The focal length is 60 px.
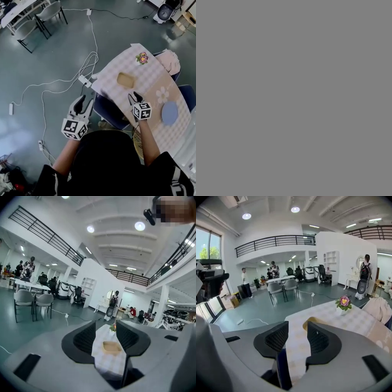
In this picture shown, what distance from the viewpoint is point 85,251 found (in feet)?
19.148

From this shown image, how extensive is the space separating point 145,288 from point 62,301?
6.057 m

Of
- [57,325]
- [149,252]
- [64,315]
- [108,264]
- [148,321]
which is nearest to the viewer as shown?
[57,325]

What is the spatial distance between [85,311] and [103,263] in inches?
292.26

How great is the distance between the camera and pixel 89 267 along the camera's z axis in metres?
4.202

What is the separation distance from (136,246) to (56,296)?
24.328ft

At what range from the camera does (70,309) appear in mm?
2544

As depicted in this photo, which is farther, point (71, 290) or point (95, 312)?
point (71, 290)

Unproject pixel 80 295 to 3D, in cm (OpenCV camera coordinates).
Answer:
(-92.8, 9.0, 298.2)

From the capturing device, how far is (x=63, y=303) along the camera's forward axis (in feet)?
9.533

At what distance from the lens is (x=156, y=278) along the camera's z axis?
279.0 centimetres

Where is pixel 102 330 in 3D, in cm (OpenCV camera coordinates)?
(4.8, 46.6, 67.2)

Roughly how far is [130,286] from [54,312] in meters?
5.052

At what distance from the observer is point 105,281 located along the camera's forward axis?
3613mm

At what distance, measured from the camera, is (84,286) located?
4003 millimetres

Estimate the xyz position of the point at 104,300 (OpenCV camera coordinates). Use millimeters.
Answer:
(373, 402, 3413)

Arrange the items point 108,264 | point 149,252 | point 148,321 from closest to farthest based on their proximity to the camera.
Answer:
point 148,321
point 149,252
point 108,264

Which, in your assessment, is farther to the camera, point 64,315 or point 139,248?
point 139,248

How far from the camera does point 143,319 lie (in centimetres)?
391.6

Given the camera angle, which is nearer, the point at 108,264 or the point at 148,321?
the point at 148,321

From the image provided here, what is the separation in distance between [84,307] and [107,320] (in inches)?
62.17

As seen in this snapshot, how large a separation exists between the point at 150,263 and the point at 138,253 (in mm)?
1502

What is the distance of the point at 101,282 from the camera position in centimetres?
370.0
